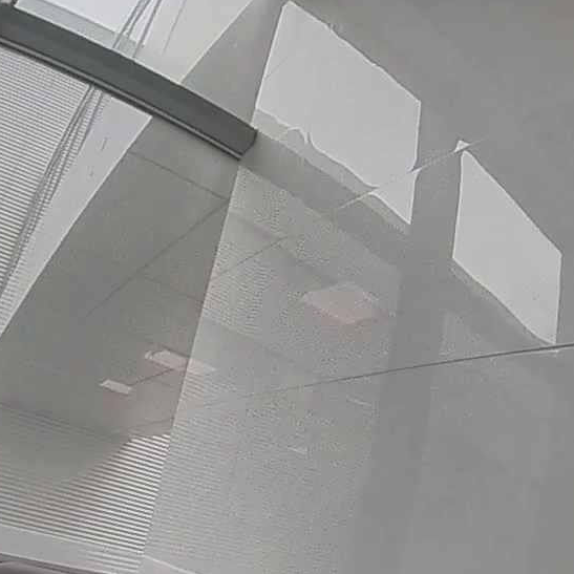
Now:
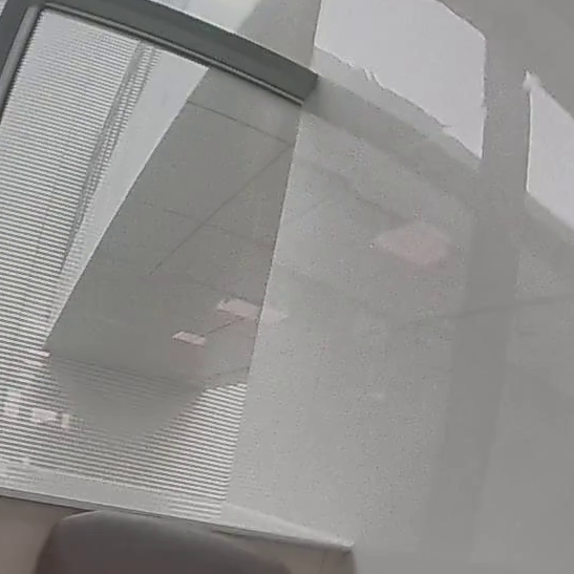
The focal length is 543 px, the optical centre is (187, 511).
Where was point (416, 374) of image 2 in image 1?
[339, 432]
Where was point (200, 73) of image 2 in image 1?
[144, 123]
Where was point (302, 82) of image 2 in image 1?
[242, 137]
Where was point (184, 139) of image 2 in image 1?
[121, 189]
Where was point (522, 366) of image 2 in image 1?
[446, 426]
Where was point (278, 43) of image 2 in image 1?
[221, 97]
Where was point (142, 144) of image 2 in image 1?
[79, 190]
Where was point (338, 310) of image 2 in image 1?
[263, 366]
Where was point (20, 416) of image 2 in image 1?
out of view
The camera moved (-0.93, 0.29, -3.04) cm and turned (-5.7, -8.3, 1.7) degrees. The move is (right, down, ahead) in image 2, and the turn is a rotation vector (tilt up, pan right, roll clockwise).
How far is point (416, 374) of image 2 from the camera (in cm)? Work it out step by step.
Same point in image 1: (339, 432)
Lens distortion: too large to triangulate
Estimated depth ≈ 82.8 cm
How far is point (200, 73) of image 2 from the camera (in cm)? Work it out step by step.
Same point in image 1: (144, 123)
Lens distortion: too large to triangulate
Estimated depth ≈ 123.7 cm
